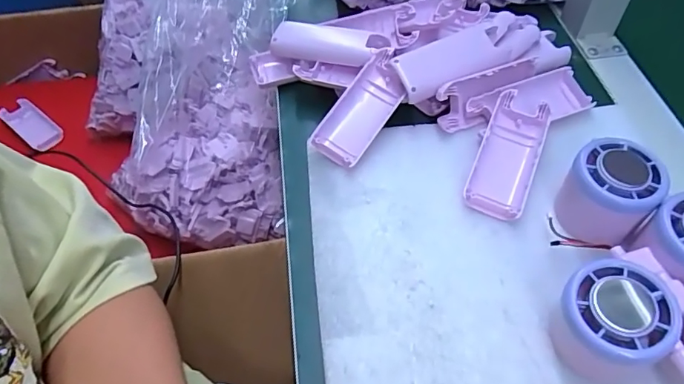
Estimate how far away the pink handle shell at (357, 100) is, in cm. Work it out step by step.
Edges: (391, 52), (317, 150)
Real size ≈ 10.1 cm
Size in pixels = √((391 - 317)² + (150 - 52)²) = 123 px
Focal length ≈ 480 px
Depth = focal length · real size / size in pixels = 480 · 10.1 / 123 = 39.4 cm
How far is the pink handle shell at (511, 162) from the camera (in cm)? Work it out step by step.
Edges: (541, 102), (498, 219)
Real size ≈ 9.5 cm
Size in pixels = √((541 - 498)² + (219 - 102)²) = 125 px
Depth = focal length · real size / size in pixels = 480 · 9.5 / 125 = 36.5 cm
